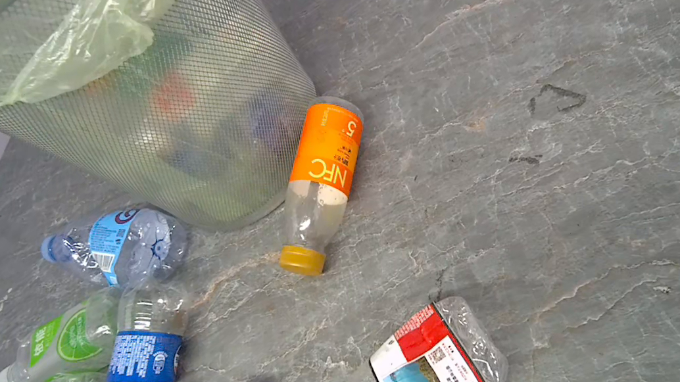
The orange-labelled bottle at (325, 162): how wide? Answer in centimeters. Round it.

6 centimeters.

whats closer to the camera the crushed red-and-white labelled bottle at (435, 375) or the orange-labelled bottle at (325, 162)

The crushed red-and-white labelled bottle.

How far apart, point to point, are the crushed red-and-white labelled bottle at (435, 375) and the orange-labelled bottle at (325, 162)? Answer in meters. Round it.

0.20 meters.

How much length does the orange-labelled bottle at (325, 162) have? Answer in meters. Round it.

0.16 meters.

